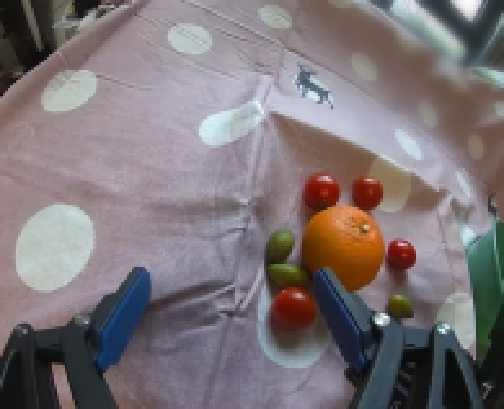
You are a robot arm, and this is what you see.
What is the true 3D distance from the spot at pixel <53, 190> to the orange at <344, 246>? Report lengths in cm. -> 21.3 centimetres
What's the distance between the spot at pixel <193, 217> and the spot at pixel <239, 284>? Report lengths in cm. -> 5.1 centimetres
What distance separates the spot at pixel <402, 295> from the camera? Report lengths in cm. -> 17.7 centimetres
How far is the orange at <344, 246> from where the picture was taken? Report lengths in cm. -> 13.7 centimetres
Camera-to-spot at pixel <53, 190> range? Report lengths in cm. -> 14.0 centimetres
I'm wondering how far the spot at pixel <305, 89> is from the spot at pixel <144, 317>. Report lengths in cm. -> 32.7 centimetres
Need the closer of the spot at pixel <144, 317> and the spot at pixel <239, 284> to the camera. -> the spot at pixel <144, 317>
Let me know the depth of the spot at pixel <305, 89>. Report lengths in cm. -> 30.8 centimetres
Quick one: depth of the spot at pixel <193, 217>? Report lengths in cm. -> 14.8 centimetres
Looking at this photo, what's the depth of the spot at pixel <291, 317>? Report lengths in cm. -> 12.8 centimetres
